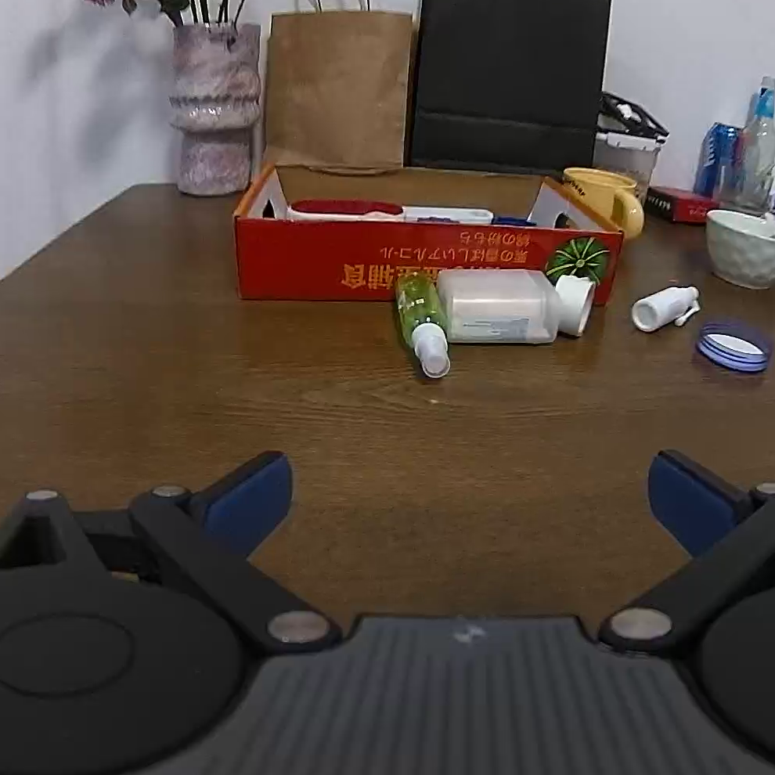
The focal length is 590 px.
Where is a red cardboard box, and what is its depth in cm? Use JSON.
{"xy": [286, 258], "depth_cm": 44.3}
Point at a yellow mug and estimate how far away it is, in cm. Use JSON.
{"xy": [607, 191], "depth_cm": 67.8}
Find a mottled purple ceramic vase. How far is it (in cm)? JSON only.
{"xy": [216, 88], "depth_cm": 66.5}
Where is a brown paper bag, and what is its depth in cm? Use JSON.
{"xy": [338, 67], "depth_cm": 73.7}
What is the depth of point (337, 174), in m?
0.640
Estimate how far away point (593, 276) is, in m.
0.506
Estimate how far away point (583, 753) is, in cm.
4.0
